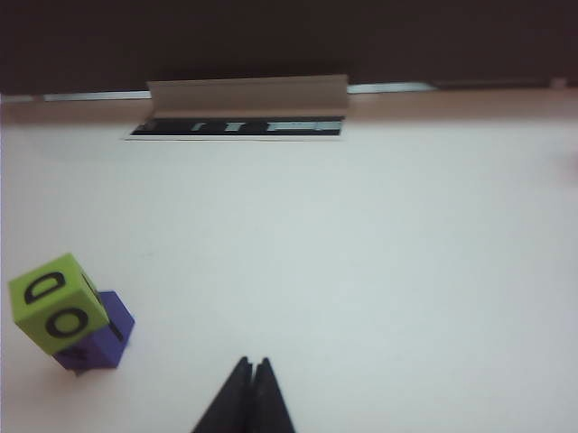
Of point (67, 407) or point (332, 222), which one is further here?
point (332, 222)

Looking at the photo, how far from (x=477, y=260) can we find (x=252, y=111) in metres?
0.467

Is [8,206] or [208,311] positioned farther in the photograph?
[8,206]

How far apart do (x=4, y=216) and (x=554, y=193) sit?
0.717 metres

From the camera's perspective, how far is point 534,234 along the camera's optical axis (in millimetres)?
423

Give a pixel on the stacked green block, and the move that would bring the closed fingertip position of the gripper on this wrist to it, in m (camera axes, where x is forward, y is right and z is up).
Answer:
[54, 303], offset (0.217, -0.173, -0.030)

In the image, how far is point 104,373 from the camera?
1.222 feet

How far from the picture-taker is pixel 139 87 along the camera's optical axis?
807 mm

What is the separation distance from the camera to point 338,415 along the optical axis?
0.316 metres

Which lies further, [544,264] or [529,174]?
[529,174]

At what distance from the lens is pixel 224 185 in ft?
1.865

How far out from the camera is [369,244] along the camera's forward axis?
0.446 meters

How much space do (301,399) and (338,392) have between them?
0.098 feet

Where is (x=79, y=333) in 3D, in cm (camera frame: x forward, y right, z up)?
(33.8, -17.6, -9.7)

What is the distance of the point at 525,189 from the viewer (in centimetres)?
47.7

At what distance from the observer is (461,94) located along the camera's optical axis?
0.667 meters

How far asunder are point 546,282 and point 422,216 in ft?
0.450

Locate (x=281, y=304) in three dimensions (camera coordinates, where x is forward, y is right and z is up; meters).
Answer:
(0.402, -0.013, -0.088)
